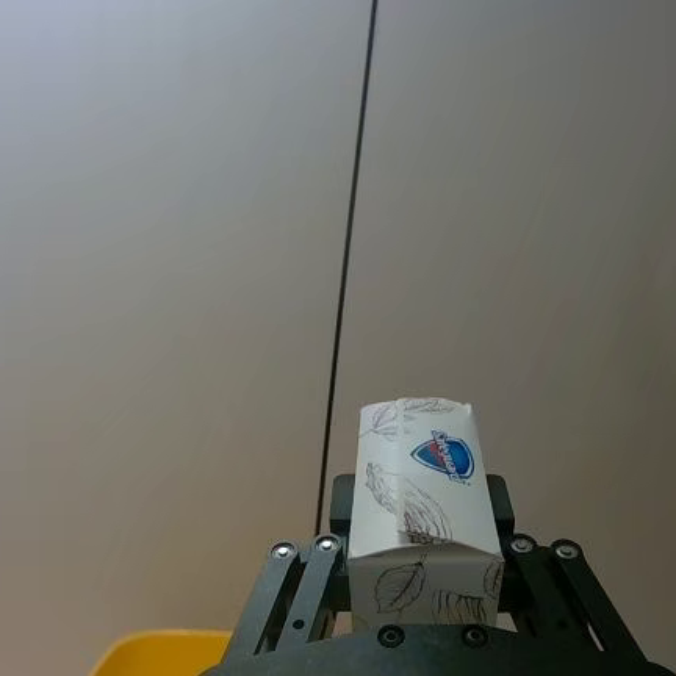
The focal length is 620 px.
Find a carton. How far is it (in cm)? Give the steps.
Position in the image: (423, 539)
Edge pixels: (352, 514), (490, 509)
Apparent size = sqrt((490 - 352)^2 + (514 - 509)^2) = 138 px
Actual size: about 3.3 cm
Depth = focal length * actual size / apparent size = 620 * 3.3 / 138 = 14.8 cm
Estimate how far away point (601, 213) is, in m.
0.512
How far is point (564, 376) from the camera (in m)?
0.512
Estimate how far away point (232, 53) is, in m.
0.458
